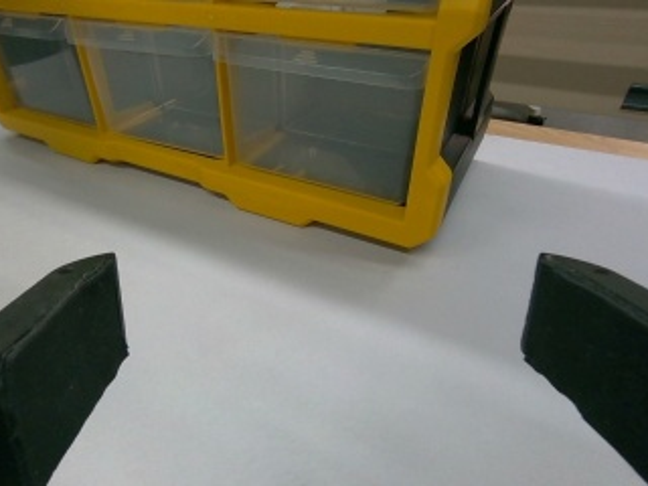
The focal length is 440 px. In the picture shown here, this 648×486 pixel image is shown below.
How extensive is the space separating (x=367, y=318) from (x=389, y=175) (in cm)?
8.0

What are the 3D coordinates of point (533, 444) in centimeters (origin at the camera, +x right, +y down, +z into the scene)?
(7.4, 7.2, 16.3)

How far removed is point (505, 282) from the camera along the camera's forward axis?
0.769 feet

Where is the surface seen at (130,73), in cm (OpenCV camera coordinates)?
(-13.1, -11.5, 28.6)

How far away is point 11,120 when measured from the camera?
357mm

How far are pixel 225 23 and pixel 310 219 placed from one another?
11.7 centimetres

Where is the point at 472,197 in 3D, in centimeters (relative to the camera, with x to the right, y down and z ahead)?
(9.9, -3.1, 30.5)

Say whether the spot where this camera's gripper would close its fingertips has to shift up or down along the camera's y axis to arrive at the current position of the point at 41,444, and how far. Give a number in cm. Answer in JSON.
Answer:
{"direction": "down", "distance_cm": 2.3}

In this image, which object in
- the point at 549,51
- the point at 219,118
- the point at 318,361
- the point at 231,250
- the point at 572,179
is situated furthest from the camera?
the point at 549,51

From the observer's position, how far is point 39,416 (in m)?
0.060

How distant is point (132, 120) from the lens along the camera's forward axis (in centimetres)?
30.8

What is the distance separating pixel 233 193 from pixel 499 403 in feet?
0.617

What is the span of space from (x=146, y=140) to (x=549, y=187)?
0.288 m

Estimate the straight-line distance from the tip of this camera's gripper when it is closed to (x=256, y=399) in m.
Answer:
0.085

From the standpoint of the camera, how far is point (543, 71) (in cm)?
122.2

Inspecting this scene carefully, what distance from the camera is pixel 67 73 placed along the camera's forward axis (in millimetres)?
313

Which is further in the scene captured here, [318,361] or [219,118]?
[219,118]

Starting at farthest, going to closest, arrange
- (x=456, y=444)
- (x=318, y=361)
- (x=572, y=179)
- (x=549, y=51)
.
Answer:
(x=549, y=51) → (x=572, y=179) → (x=318, y=361) → (x=456, y=444)

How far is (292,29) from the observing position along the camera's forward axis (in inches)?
8.35

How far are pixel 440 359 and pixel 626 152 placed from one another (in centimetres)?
33.0

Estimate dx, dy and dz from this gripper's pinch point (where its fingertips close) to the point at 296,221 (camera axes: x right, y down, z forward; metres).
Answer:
(-0.015, -0.019, 0.155)

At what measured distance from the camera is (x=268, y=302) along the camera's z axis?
0.216m

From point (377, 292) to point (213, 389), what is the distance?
0.308ft

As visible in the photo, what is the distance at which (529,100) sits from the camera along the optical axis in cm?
127.3

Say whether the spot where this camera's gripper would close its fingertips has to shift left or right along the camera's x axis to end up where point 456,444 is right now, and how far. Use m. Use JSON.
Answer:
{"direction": "right", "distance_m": 0.049}

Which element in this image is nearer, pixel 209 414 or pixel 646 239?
pixel 209 414

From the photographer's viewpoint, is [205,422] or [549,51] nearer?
[205,422]
